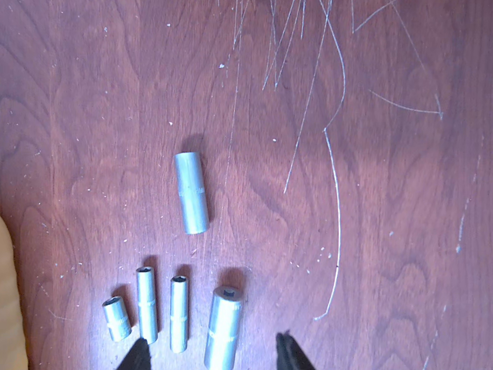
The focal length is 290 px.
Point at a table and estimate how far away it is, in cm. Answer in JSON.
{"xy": [445, 204], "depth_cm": 17.2}
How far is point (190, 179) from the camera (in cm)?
17.7
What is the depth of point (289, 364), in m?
0.080
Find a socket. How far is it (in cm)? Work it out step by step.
Location: (179, 312)
Opposite edges: (178, 353), (180, 276)
Span in pixels = sqrt((180 - 178)^2 + (353 - 276)^2) = 77 px
Physical span ≈ 4.9 cm
Depth = focal length * physical span / span in pixels = 290 * 4.9 / 77 = 18.5 cm
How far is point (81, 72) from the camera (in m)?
0.197
